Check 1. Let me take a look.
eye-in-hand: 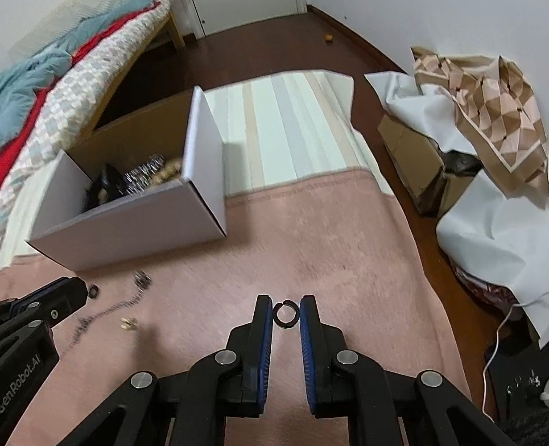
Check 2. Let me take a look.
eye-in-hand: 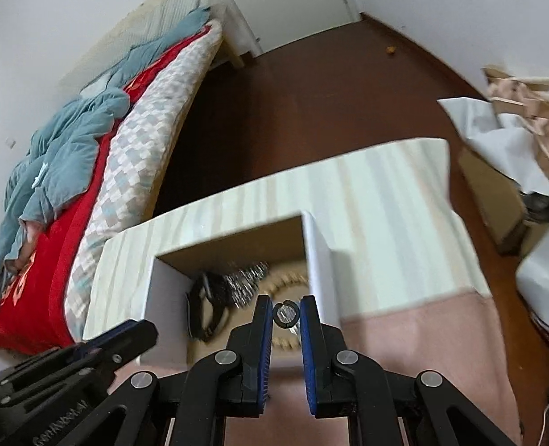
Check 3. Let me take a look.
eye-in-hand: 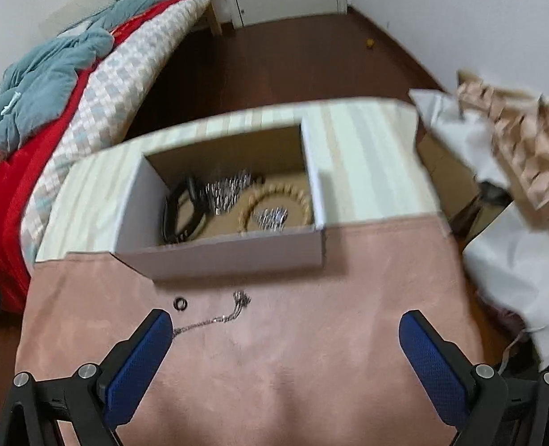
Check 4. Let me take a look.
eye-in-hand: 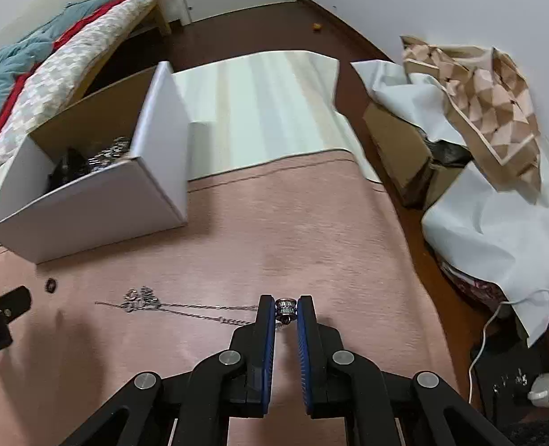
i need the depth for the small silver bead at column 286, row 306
Depth: 12.6 cm.
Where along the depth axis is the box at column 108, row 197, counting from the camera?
It's roughly 14.5 cm from the lens.
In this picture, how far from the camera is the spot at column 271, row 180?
Around 19.8 cm.
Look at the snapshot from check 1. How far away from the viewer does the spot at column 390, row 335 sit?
Its depth is about 15.6 cm.
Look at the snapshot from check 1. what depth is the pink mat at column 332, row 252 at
19.5 cm or so.
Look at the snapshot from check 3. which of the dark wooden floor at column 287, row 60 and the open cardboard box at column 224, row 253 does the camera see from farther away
The dark wooden floor, by depth.
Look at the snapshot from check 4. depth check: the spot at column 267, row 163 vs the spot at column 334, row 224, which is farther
The spot at column 267, row 163, by depth.
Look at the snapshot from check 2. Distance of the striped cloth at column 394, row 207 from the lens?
Approximately 27.4 cm.
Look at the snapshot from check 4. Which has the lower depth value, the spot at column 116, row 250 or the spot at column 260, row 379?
That's the spot at column 260, row 379.
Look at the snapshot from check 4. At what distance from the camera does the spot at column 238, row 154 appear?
Looks like 21.6 cm.
